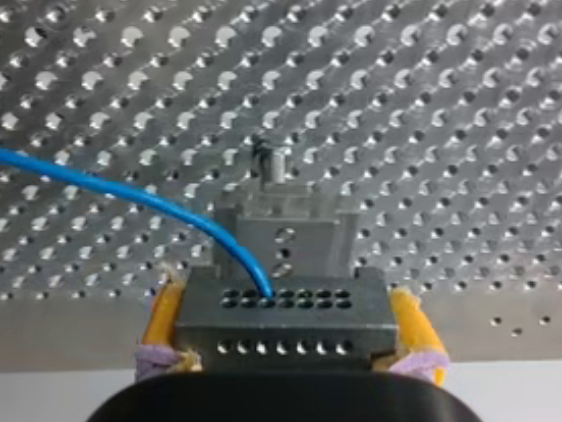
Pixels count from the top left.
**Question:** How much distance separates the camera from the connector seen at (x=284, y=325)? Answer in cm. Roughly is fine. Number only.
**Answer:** 11

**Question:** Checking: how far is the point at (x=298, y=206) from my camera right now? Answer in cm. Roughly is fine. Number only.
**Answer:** 19

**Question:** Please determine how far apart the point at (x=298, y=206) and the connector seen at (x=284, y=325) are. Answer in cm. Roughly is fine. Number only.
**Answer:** 8

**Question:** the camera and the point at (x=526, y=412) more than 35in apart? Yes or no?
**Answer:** No.

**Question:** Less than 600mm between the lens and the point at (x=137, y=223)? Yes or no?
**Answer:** Yes.

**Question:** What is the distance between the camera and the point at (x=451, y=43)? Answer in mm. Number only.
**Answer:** 269

